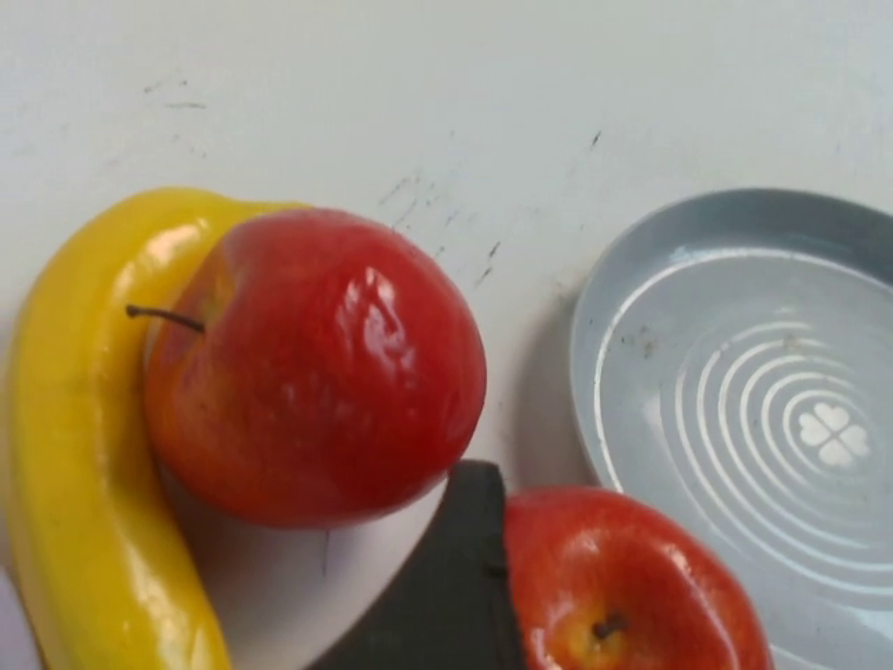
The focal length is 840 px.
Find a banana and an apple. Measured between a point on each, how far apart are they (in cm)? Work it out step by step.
Banana: pixel (116, 600), depth ≈ 17.9 cm
Apple: pixel (314, 384), depth ≈ 16.9 cm
Difference in the image plane ≈ 6.3 cm
Depth difference = 17.9 - 16.9 = 1.0 cm
Straight-line distance = √(difference in the image plane² + depth difference²) = √(6.3² + 1.0²) = 6.4 cm
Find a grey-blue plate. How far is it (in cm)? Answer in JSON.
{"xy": [733, 338], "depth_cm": 27.3}
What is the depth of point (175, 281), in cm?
22.5
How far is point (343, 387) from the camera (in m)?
0.17
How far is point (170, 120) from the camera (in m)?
0.30
